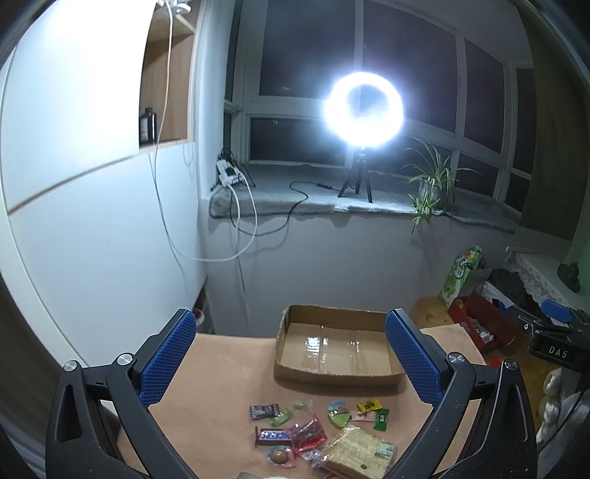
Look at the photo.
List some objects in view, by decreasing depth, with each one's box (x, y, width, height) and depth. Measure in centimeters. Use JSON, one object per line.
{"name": "white power strip", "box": [216, 159, 24, 28], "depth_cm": 84.5}
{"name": "green potted plant", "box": [403, 138, 53, 95], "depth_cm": 68.0}
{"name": "ring light", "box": [325, 72, 78, 75], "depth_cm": 67.3}
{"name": "cardboard box", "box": [274, 305, 131, 80], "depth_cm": 45.2}
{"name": "yellow candy packet", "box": [357, 399, 25, 14], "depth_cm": 31.9}
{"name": "green candy", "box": [268, 408, 26, 20], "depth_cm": 31.0}
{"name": "black candy packet", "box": [250, 403, 30, 17], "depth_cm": 30.6}
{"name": "green candy", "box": [374, 409, 15, 22], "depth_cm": 30.2}

